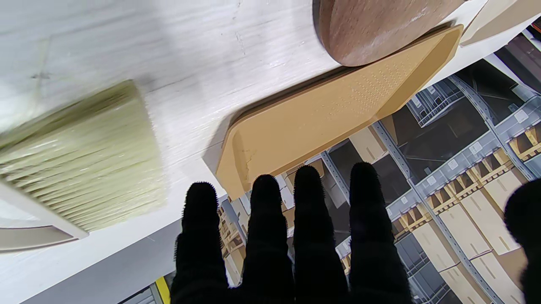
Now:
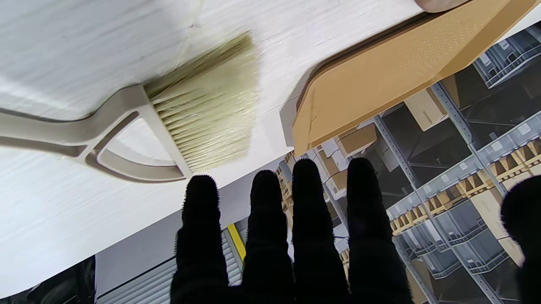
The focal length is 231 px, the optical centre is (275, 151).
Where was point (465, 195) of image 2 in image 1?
[407, 228]
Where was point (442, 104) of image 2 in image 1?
[382, 141]
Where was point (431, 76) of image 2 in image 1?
[368, 117]
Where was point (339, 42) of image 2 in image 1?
[257, 90]
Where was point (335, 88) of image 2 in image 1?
[266, 132]
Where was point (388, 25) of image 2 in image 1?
[310, 75]
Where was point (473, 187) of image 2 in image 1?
[414, 221]
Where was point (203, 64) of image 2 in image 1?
[65, 117]
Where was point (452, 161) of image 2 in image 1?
[394, 196]
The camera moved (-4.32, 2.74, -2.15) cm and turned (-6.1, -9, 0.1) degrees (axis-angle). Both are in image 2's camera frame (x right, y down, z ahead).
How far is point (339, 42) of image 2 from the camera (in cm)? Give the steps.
In image 1: (257, 90)
Lens distortion: small
Without the rotation = (257, 90) rotated by (6.1, 9, -0.1) degrees = (293, 63)
Parallax in x = 293 − 339 = -46 px
Pixels from centre = 293 − 275 = 18 px
Depth = (focal length × move right − pixels from centre × move ahead) / parallax = (231 × (-4.32) − 18 × (-2.15)) / (-46) = (-997.92 − (-38.7)) / (-46) = -959.22 / (-46) = 20.9 cm
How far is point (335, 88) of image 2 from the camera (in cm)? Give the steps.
In image 1: (266, 132)
Lens distortion: small
Without the rotation = (266, 132) rotated by (6.1, 9, -0.1) degrees = (303, 107)
Parallax in x = 303 − 335 = -32 px
Pixels from centre = 303 − 275 = 28 px
Depth = (focal length × move right − pixels from centre × move ahead) / parallax = (231 × (-4.32) − 28 × (-2.15)) / (-32) = (-997.92 − (-60.2)) / (-32) = -937.72 / (-32) = 29.3 cm
